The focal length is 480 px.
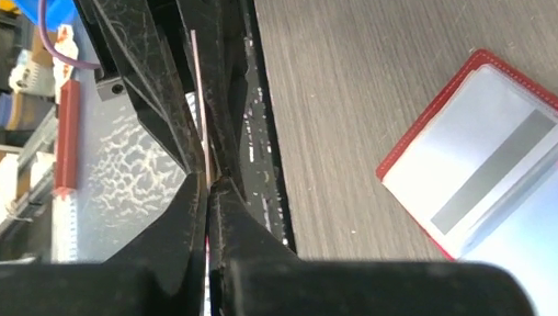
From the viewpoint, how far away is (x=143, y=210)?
1.898ft

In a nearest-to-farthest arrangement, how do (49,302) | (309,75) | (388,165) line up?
(49,302)
(388,165)
(309,75)

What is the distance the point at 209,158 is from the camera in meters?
0.168

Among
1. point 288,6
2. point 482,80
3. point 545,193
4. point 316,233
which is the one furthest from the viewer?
point 288,6

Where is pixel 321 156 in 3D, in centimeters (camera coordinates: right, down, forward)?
(3.2, -0.2, 38.1)

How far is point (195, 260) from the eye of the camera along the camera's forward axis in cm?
8.0

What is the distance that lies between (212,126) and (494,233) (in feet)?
0.577

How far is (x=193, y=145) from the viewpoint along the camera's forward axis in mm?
176

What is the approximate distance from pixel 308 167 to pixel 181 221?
292 millimetres

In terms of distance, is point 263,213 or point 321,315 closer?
point 321,315

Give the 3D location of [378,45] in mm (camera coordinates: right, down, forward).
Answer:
(72, -82, 353)

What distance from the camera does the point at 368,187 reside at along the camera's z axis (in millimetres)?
346

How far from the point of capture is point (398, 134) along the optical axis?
33.3cm

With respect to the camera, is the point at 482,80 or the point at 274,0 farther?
the point at 274,0

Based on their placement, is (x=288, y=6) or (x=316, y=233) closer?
(x=316, y=233)

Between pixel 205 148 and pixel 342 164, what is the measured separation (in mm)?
208

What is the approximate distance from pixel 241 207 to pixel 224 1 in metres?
0.103

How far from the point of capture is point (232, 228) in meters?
0.098

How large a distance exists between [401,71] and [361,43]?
0.045m

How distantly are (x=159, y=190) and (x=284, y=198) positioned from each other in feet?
0.678

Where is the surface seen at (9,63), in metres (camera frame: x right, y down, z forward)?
(-2.205, -0.771, 3.589)

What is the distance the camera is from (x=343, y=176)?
363mm

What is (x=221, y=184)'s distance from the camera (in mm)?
132
